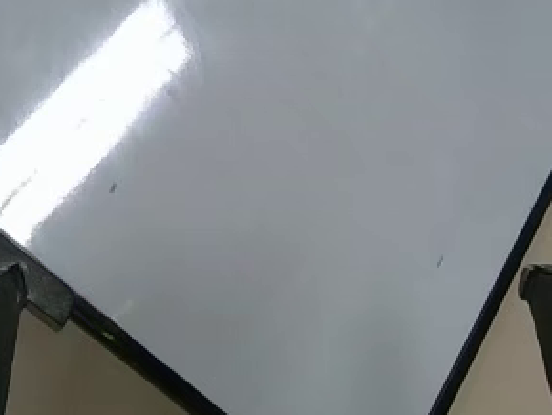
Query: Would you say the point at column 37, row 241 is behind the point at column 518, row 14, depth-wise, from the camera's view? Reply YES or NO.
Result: NO
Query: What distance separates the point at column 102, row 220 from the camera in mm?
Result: 187
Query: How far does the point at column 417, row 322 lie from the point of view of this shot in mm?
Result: 217
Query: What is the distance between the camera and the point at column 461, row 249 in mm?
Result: 229
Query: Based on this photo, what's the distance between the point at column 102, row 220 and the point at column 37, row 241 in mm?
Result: 17
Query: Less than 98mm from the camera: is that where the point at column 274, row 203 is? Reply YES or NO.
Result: NO
